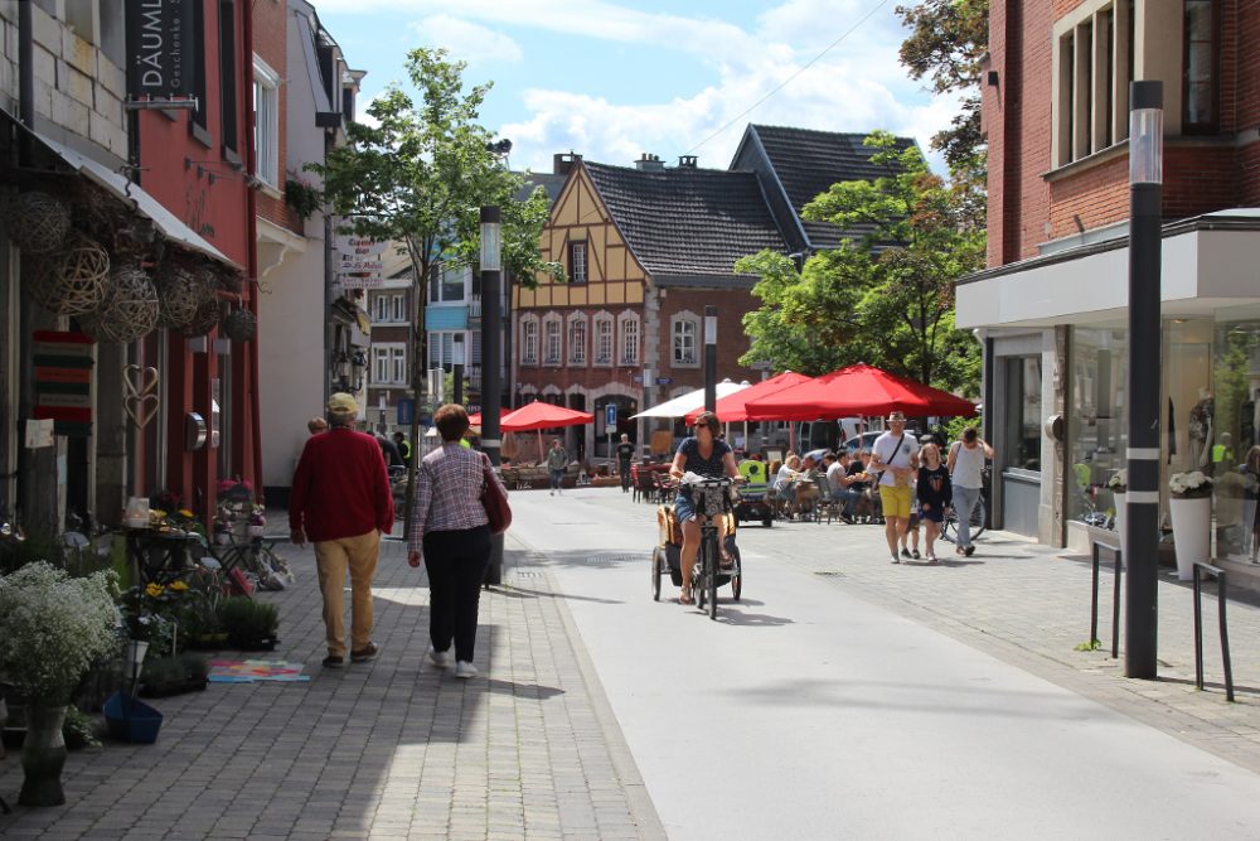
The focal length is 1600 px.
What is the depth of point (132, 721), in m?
7.379
